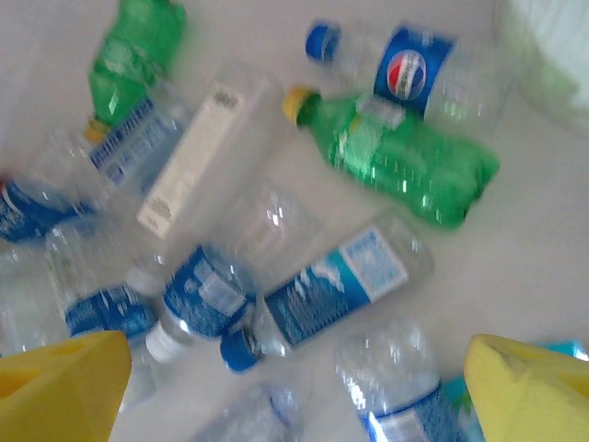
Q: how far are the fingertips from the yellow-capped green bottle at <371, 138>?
17.6 centimeters, roughly.
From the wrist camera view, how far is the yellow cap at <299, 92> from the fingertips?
I'd put it at 22.7 centimeters.
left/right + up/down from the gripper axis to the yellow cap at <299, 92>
Shift 0.2 centimeters to the right and 3.6 centimeters up.
